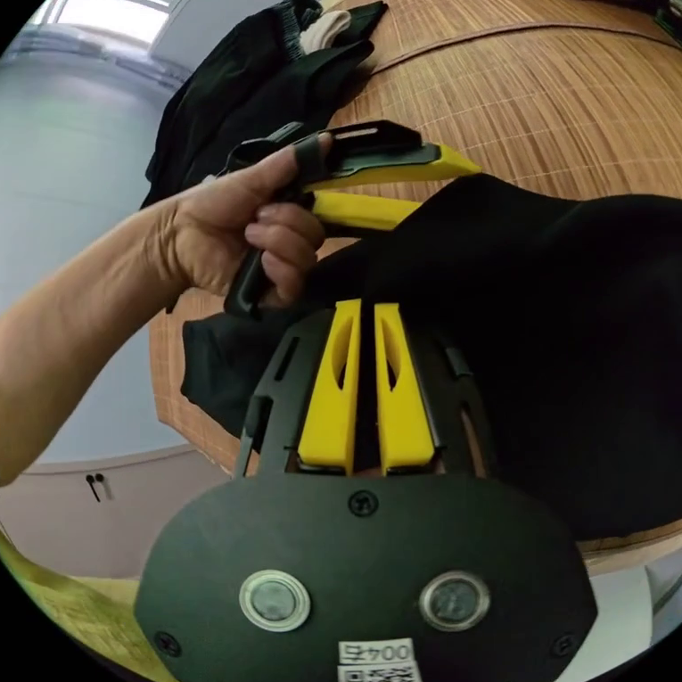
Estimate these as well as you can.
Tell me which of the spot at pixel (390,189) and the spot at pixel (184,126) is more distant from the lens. The spot at pixel (184,126)
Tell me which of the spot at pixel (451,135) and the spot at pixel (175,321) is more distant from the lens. The spot at pixel (175,321)
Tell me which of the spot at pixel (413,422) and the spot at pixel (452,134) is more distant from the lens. The spot at pixel (452,134)
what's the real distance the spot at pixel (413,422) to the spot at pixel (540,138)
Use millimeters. 273 millimeters
